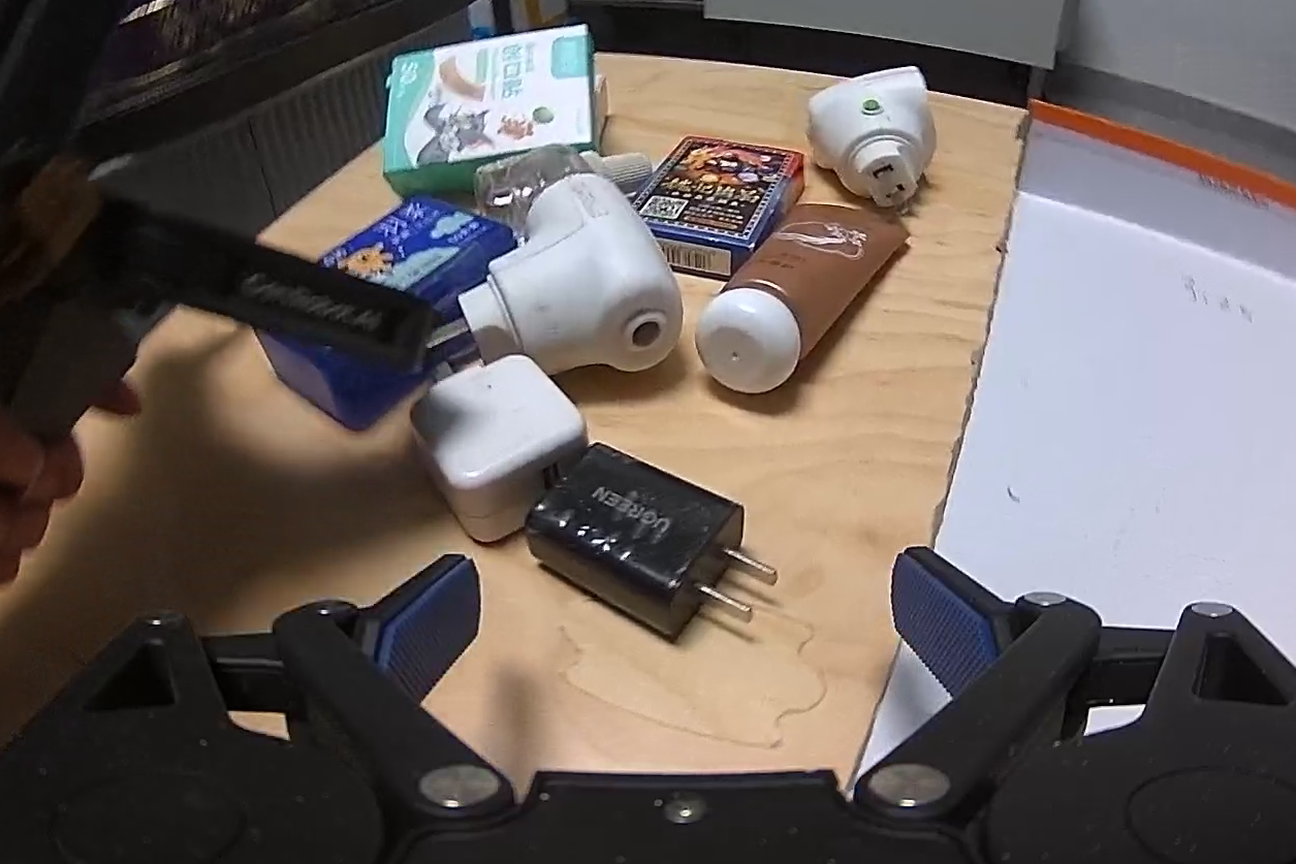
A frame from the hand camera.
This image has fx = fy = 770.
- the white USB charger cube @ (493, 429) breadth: 4 cm.
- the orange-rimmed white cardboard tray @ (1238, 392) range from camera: 24 cm.
